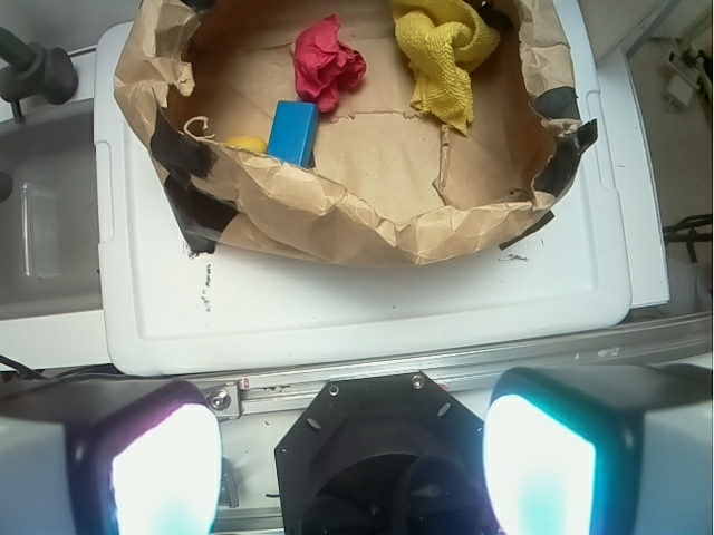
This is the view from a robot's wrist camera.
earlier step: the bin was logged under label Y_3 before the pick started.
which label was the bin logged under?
the bin was logged under label Y_3.
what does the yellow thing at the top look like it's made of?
it looks like textured woven cloth.
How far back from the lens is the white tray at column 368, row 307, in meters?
I'd say 0.280 m.
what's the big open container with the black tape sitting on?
a white plastic lid or tray
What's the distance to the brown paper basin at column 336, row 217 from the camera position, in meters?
Its depth is about 0.171 m.
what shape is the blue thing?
it's a rectangular block.
